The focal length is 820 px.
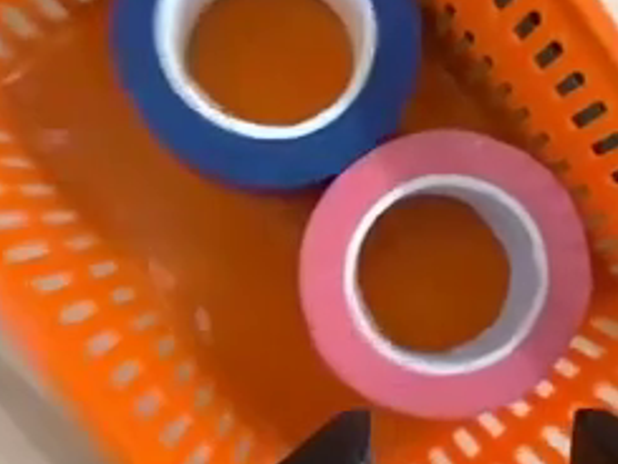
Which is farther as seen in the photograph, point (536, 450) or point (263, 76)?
point (263, 76)

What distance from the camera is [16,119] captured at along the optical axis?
0.642 feet

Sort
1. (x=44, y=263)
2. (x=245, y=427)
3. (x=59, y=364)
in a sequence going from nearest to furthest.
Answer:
(x=59, y=364)
(x=44, y=263)
(x=245, y=427)

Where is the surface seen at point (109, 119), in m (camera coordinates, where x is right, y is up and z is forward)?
(-0.045, 0.025, 0.197)

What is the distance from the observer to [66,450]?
0.194m

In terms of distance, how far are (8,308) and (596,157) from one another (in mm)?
114

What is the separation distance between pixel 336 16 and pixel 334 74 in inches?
0.53

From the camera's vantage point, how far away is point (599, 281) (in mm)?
190

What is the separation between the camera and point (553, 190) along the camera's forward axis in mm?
166

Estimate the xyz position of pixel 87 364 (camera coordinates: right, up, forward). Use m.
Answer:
(-0.038, -0.023, 0.146)

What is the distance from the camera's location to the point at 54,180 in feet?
0.633

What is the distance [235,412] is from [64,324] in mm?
56

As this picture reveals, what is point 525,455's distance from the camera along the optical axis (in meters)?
0.158

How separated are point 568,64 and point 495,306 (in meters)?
0.063

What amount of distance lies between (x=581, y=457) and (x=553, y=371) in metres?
0.088

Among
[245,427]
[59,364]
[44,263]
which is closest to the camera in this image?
[59,364]

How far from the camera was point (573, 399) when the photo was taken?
0.163m

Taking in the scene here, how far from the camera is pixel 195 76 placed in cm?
19.7

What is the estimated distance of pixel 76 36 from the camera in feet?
0.645

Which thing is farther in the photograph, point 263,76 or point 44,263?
point 263,76

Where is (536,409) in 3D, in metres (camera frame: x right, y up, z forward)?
(0.049, -0.038, 0.169)

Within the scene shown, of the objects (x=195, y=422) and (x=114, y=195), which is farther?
(x=114, y=195)

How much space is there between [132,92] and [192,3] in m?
0.027
